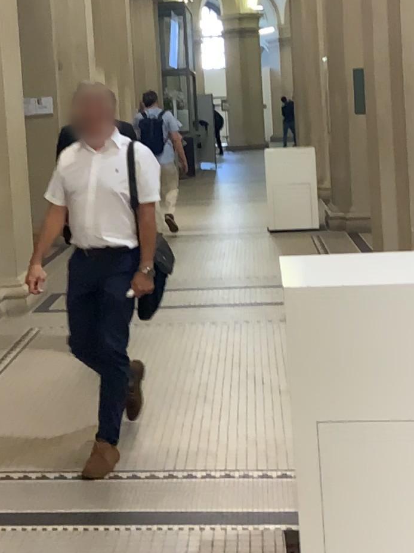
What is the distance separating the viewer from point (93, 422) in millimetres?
4783

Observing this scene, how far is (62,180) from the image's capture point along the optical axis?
4.37m

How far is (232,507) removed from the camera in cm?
388

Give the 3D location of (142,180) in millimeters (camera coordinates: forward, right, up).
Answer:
(4295, -287, 432)

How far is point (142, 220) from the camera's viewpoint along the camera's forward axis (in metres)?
4.33

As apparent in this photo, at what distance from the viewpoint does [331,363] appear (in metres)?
3.01

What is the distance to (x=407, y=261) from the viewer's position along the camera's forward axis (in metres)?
3.30

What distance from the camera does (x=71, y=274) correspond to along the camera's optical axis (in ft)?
14.6

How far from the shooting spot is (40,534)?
369cm

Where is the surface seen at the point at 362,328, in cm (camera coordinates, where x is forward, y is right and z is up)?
(300, 47, -15)

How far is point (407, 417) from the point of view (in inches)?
119
